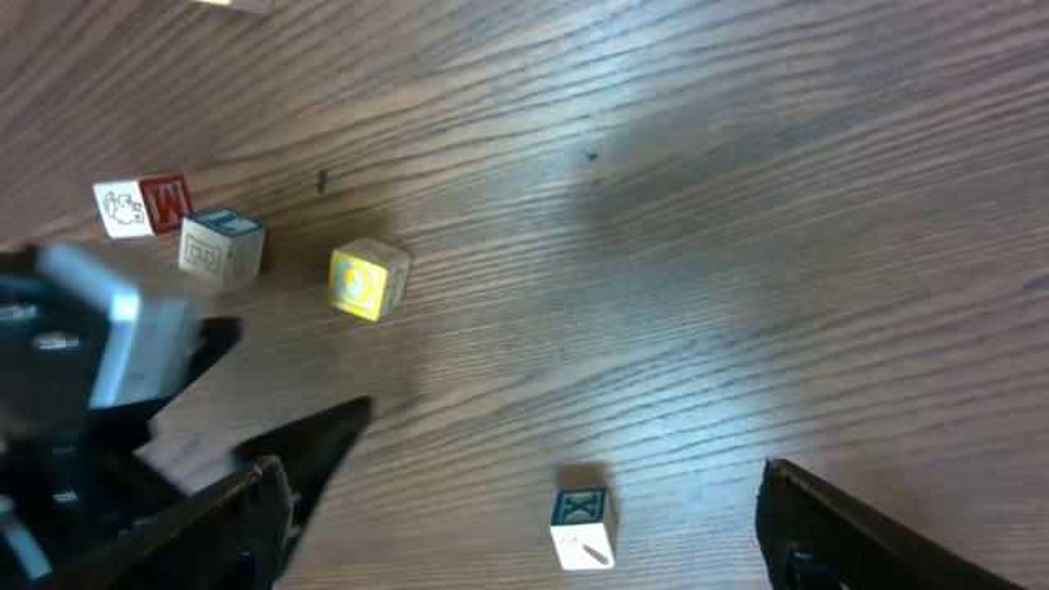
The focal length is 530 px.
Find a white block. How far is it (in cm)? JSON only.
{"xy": [223, 236], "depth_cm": 27.3}
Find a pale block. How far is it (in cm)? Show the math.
Location: (143, 204)
Endpoints: (141, 179), (147, 235)
Apparent size = √((147 - 141)² + (235 - 179)²) = 56 px
Physical size ≈ 2.9 cm
Distance from the camera = focal length × physical size / apparent size = 530 × 2.9 / 56 = 27.4 cm
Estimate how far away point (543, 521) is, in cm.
32.5
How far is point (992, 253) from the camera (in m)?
0.224
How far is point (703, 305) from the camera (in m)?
0.258
